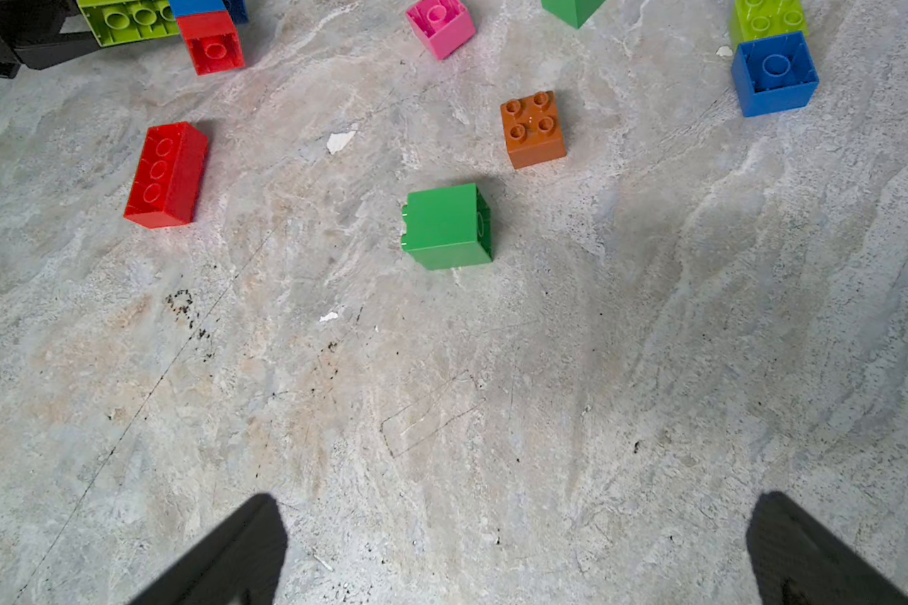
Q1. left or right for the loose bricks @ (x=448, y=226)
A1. left

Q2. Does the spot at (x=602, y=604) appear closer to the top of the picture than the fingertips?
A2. no

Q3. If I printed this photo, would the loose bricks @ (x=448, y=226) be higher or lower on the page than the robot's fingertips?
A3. higher

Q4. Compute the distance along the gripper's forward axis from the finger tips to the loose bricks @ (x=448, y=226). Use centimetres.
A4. 17 cm

